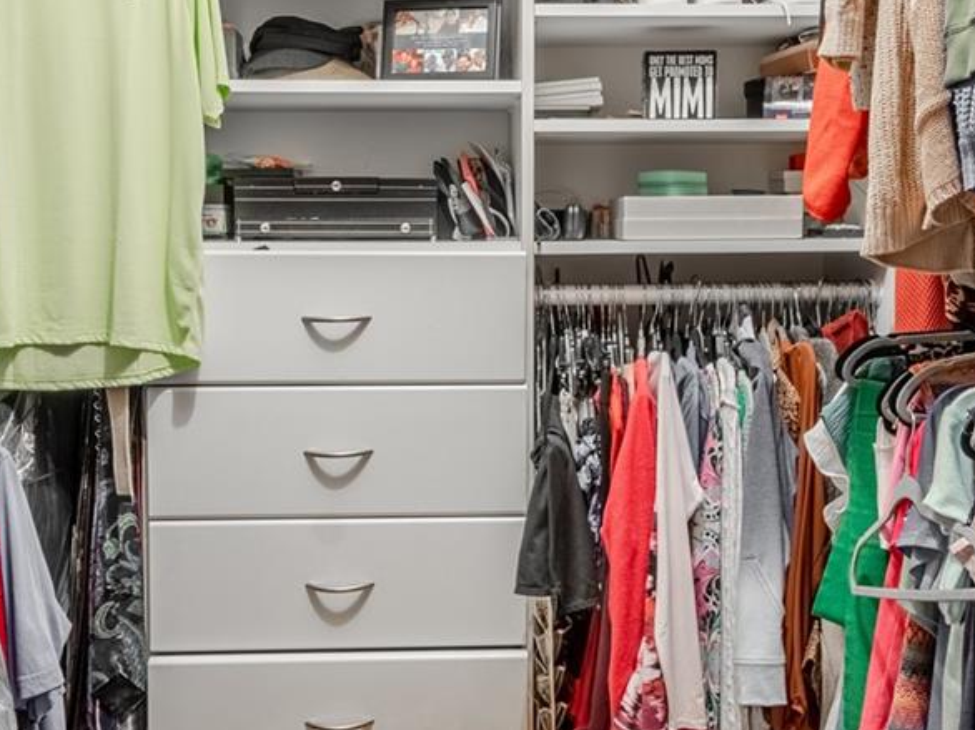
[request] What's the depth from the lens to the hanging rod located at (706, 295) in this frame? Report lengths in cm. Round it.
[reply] 248 cm.
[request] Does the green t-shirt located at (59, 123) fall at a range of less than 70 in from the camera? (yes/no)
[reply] No.
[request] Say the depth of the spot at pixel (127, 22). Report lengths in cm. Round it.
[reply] 225 cm.
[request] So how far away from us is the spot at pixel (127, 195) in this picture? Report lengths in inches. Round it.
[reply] 88 in.
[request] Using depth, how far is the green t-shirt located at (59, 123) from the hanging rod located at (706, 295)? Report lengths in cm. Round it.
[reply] 108 cm.
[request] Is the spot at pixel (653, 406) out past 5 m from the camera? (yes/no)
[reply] No.
